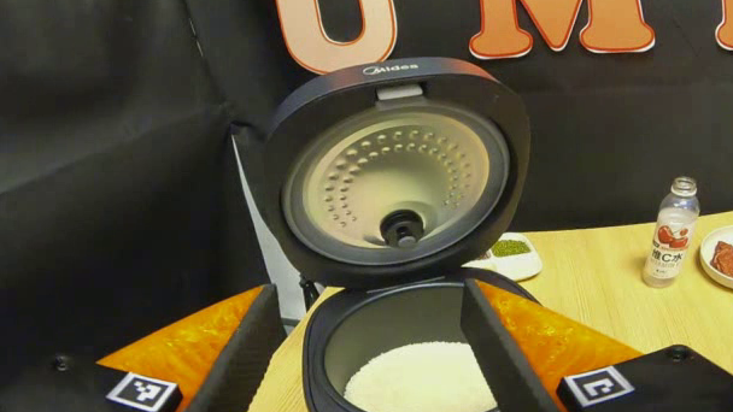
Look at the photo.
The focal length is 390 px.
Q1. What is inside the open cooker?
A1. There is white rice in the pot of the cooker.

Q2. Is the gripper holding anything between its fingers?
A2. No, the gripper's fingers are open and not holding anything.

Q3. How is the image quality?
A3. Fairly clear but slightly soft, with adequate indoor lighting.

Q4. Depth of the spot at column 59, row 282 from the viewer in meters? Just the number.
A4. 0.524

